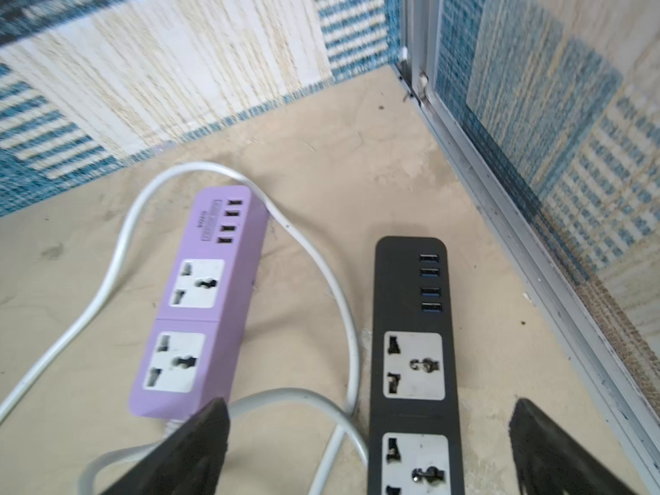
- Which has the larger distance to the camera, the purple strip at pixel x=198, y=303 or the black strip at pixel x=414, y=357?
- The purple strip.
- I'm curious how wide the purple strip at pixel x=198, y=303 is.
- Approximately 57 millimeters.
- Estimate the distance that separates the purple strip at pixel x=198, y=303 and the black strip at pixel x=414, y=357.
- Approximately 150 millimeters.
